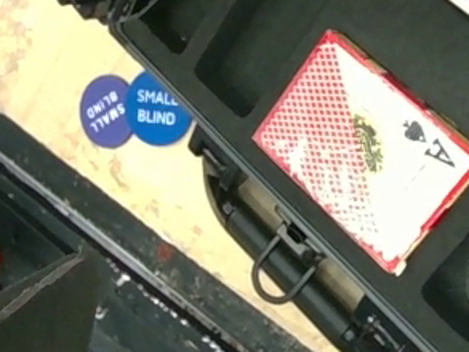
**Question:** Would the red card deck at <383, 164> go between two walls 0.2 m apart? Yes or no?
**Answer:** yes

